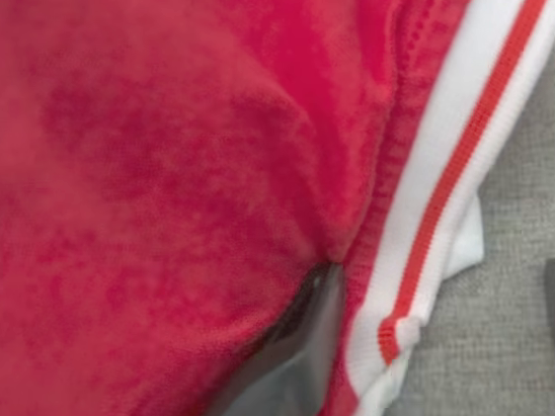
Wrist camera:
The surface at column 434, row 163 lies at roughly 89 millimetres from the camera.
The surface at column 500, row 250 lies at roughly 94 millimetres from the camera.
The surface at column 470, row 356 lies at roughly 90 millimetres from the camera.
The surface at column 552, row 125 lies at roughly 97 millimetres from the camera.
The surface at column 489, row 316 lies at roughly 91 millimetres from the camera.
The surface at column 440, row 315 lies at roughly 97 millimetres from the camera.
